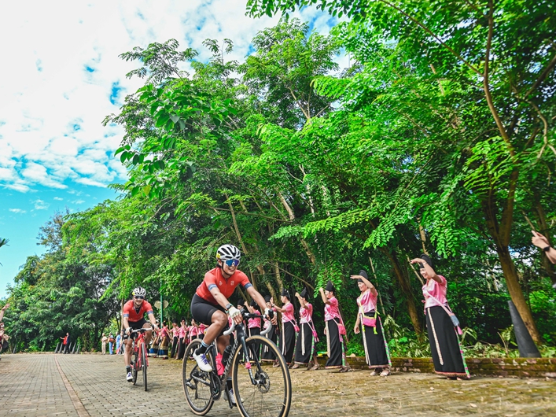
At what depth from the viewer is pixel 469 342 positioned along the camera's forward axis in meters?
10.9

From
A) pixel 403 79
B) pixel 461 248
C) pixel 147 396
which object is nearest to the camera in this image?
pixel 147 396

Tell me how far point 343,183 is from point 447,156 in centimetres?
278

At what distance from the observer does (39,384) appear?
33.6ft

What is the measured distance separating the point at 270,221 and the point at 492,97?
838cm

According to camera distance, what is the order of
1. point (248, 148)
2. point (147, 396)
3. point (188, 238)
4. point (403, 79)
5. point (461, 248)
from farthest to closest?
1. point (188, 238)
2. point (248, 148)
3. point (461, 248)
4. point (403, 79)
5. point (147, 396)

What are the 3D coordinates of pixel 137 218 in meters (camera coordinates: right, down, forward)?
(-5.69, 0.39, 15.55)

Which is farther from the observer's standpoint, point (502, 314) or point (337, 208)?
point (502, 314)

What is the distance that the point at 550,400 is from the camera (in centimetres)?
530

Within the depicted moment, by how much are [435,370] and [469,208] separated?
322 cm

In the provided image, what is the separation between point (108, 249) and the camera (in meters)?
17.3

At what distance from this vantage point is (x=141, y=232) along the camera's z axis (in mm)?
14980

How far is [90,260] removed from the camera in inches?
748

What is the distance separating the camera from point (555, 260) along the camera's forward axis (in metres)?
6.17

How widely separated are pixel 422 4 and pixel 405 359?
279 inches

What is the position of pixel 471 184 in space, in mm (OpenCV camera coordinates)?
(3331, -433, 7777)

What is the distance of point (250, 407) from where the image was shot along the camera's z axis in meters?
4.73

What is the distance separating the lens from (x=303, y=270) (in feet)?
52.1

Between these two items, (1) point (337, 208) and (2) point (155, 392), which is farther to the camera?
(1) point (337, 208)

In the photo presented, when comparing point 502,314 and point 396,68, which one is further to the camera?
point 502,314

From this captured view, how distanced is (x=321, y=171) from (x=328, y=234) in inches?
97.6

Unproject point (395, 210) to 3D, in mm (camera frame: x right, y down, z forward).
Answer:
(2382, 33, 9039)

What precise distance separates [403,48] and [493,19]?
149 cm
